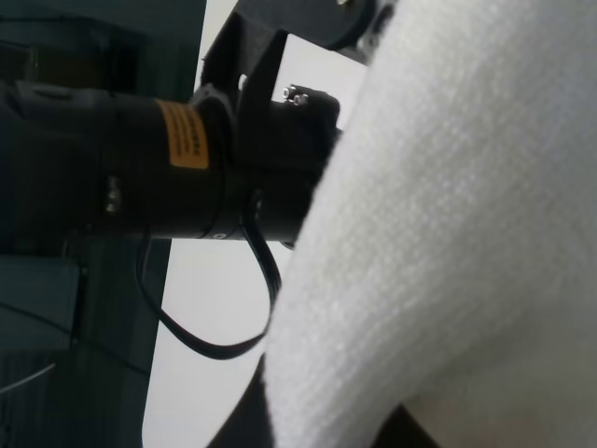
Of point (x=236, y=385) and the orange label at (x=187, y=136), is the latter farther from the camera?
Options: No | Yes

No

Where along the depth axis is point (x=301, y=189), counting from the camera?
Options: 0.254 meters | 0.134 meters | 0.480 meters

0.254 meters

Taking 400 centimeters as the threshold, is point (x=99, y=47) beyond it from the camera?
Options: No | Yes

No

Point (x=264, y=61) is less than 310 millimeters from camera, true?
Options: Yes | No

Yes

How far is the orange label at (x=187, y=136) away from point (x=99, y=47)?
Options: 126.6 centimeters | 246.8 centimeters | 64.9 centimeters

246.8 centimeters

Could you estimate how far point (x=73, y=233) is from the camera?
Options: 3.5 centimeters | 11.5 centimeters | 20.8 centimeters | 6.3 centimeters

20.8 centimeters

